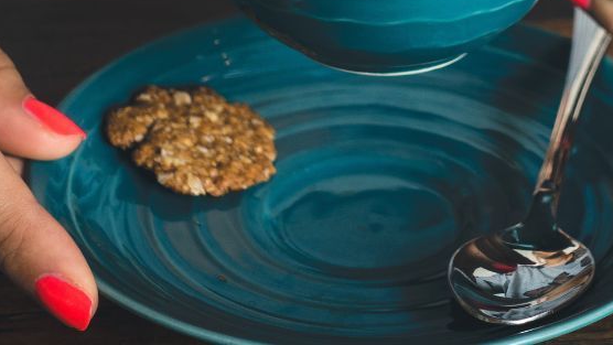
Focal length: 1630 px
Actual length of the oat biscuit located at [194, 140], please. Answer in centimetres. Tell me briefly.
The overall length of the oat biscuit located at [194, 140] works out to 4.6 cm.
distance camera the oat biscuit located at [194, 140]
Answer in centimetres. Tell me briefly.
The z-distance from the camera to the oat biscuit located at [194, 140] is 43.8 cm.
